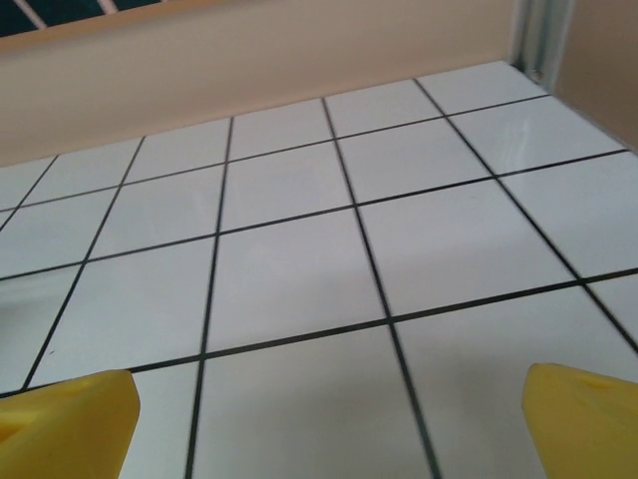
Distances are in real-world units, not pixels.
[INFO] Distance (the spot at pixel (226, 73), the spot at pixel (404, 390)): 39.1 cm
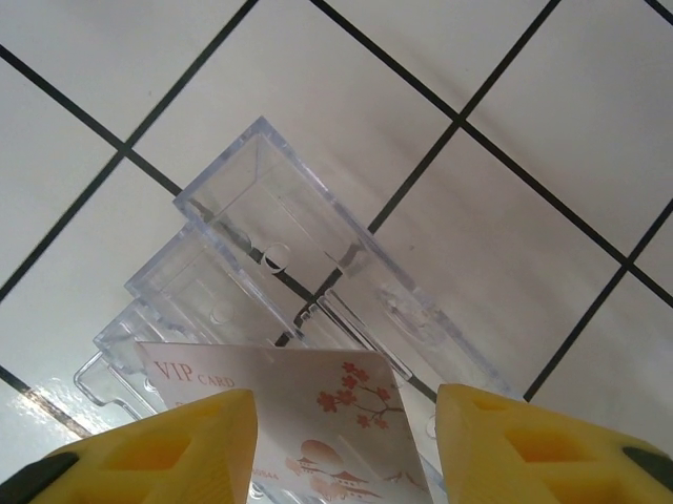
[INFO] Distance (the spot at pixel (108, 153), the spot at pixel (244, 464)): 14.0 cm
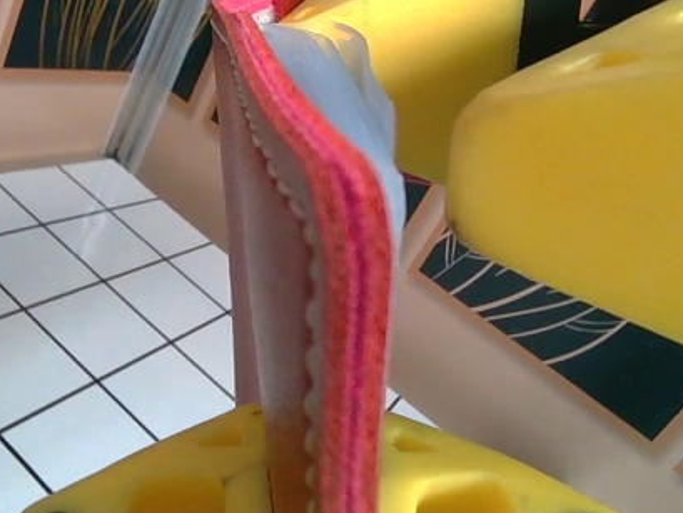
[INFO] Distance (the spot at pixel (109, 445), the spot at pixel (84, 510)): 49.7 cm
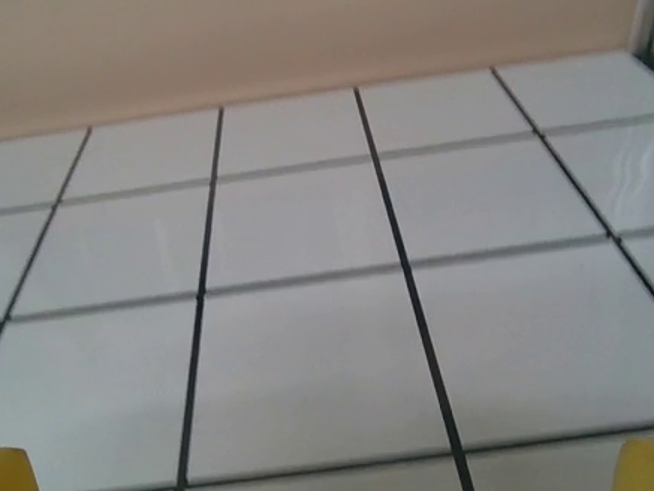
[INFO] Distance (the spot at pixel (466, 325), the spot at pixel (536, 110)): 19.3 cm
